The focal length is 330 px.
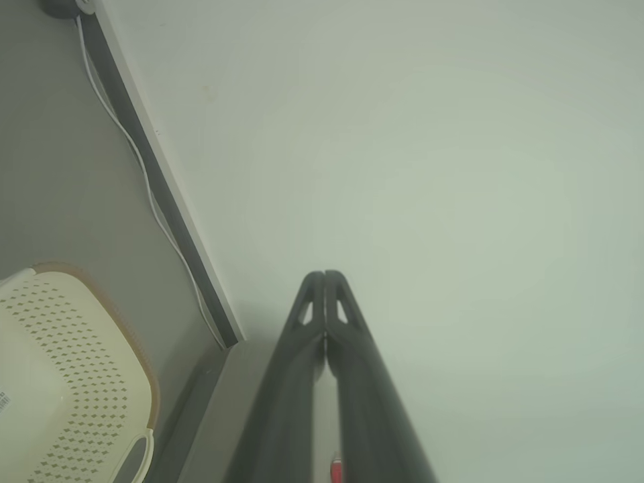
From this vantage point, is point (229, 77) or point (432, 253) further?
point (432, 253)

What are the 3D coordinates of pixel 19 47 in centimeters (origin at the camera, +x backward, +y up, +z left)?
(-51.9, 31.3, 48.8)

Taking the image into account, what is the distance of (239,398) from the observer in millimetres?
698

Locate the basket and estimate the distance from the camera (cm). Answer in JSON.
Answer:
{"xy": [69, 349], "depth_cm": 47.5}

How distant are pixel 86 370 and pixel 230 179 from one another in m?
0.466

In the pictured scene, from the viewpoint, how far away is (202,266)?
901 mm

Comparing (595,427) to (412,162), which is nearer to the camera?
(412,162)

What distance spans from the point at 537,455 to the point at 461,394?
440mm

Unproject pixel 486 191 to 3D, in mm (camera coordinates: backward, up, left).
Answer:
(-697, 108, -357)

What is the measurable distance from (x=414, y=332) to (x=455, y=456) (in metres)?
0.679

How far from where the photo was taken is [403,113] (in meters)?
0.648

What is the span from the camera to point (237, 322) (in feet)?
3.286

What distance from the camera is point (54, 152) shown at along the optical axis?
1.838 ft

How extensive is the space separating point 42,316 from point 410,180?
0.679m

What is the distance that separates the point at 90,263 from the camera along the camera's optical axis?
59.7 centimetres

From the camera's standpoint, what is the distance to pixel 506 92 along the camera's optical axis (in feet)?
1.975

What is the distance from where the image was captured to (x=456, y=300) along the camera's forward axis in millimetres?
845

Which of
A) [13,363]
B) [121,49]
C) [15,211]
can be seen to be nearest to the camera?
[13,363]
